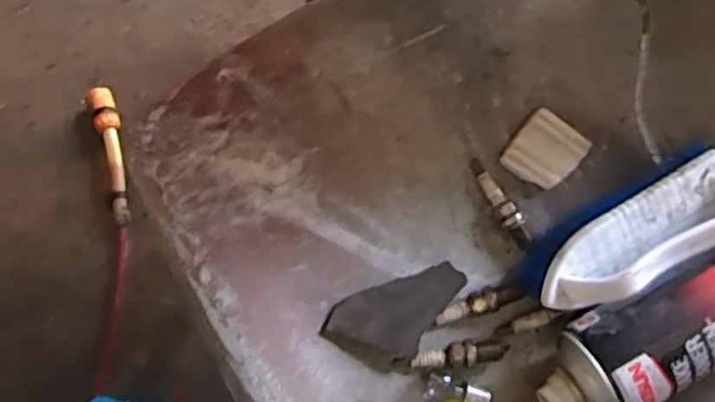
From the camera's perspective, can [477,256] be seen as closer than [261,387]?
No

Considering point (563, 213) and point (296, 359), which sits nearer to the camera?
point (296, 359)

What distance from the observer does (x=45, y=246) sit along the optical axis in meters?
0.910

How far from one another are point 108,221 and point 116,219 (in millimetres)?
19

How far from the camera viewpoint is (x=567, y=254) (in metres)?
0.426

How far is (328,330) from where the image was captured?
17.22 inches

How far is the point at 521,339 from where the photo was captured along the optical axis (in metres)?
0.460

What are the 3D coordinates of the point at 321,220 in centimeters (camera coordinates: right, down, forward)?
(-2.4, 1.3, 45.5)

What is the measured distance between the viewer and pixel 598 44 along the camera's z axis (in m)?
0.489

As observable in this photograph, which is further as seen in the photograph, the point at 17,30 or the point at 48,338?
the point at 17,30

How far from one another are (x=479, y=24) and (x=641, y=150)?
14.7 cm

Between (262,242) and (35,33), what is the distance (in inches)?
28.44

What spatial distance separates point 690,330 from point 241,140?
0.303m

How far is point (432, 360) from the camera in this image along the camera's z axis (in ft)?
1.433

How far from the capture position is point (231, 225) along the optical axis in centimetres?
44.1

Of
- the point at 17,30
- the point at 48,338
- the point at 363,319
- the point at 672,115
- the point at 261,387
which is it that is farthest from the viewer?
the point at 17,30

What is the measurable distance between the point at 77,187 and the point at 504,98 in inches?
25.94

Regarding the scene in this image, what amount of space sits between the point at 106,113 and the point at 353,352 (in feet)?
2.005

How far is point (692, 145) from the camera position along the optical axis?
0.478 meters

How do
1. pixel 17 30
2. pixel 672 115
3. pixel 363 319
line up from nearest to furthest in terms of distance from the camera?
pixel 363 319, pixel 672 115, pixel 17 30

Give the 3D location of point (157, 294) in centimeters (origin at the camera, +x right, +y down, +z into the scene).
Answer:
(-25.5, 11.9, 86.8)

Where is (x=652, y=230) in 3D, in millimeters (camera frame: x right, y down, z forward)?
(189, 19, 435)

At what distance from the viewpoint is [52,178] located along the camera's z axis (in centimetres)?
93.1
